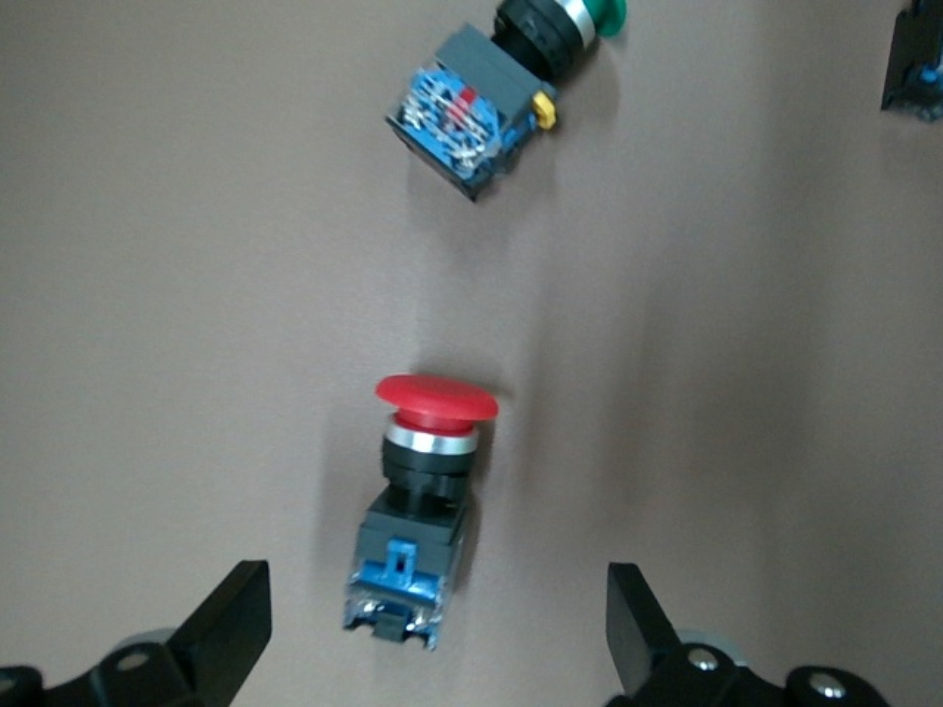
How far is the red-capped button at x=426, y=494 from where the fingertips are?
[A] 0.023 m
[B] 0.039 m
[A] 0.023 m
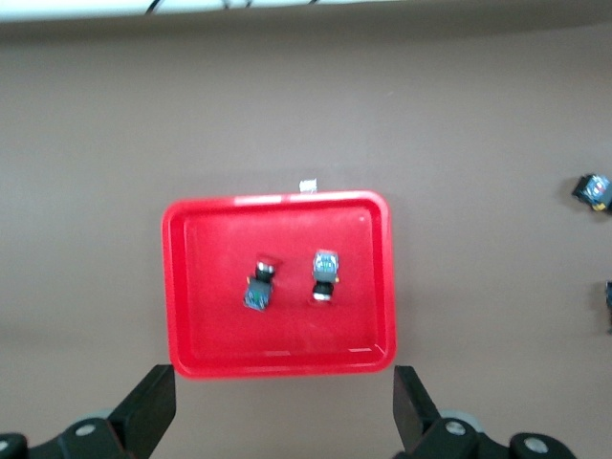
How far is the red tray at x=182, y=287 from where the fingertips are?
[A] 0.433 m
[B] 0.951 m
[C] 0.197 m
[A] 0.433 m
